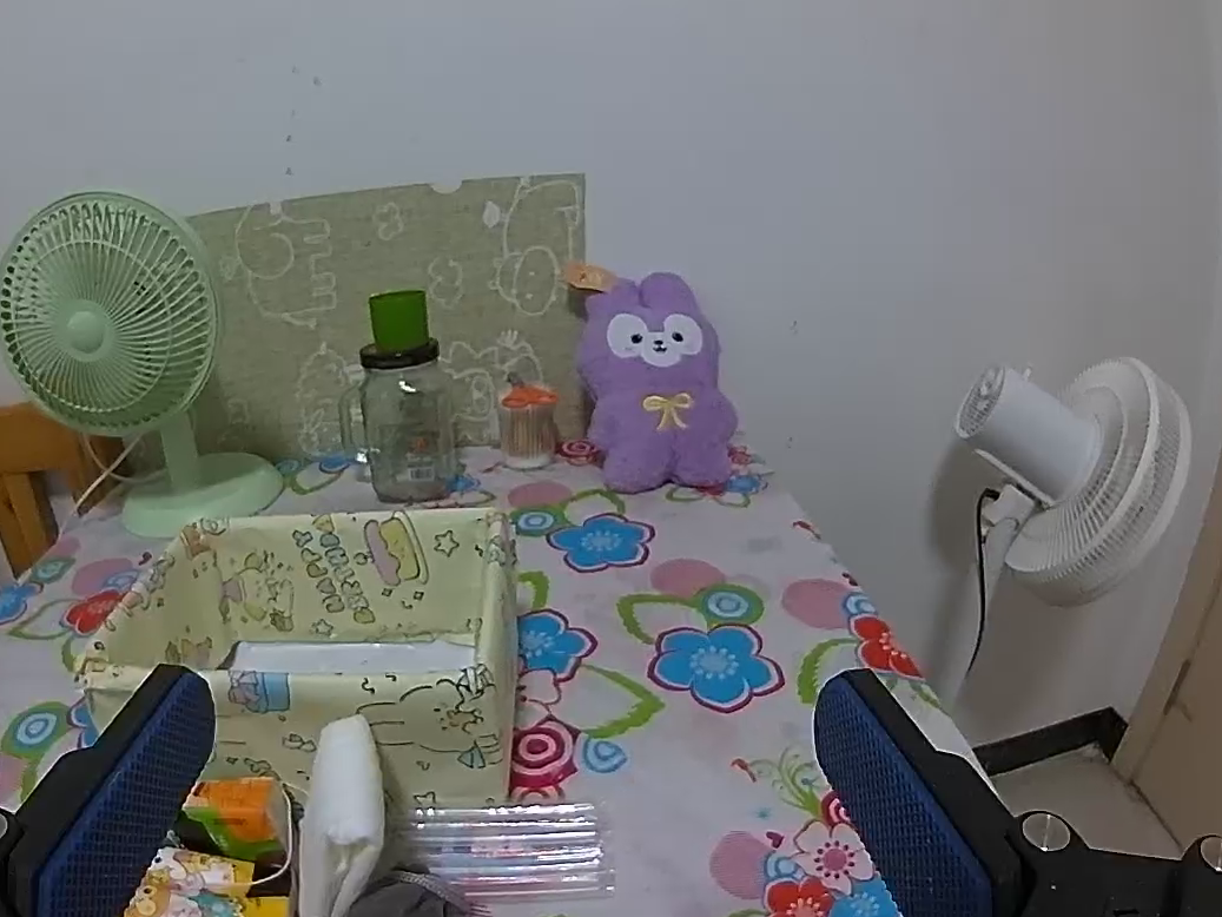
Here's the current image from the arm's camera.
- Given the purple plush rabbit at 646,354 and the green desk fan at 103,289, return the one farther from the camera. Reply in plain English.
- Of the purple plush rabbit at 646,354 and the green desk fan at 103,289, the one with the larger depth is the purple plush rabbit.
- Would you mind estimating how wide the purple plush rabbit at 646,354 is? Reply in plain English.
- To grasp the purple plush rabbit at 646,354, the gripper must open about 12.0 centimetres.
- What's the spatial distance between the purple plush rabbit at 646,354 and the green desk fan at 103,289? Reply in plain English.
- The purple plush rabbit at 646,354 and the green desk fan at 103,289 are 46.9 centimetres apart.
